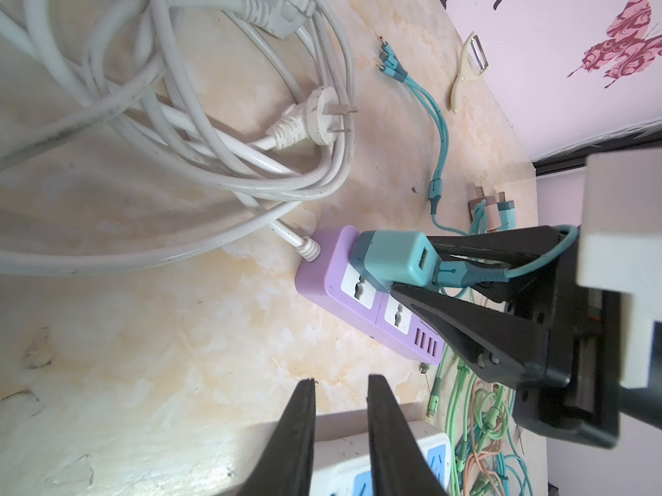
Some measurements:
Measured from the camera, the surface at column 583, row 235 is 9.2 cm away.
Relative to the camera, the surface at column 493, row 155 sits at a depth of 49.1 cm.
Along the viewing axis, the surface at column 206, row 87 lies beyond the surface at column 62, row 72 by 4.9 cm.
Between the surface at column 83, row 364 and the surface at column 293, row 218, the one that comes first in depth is the surface at column 83, row 364.
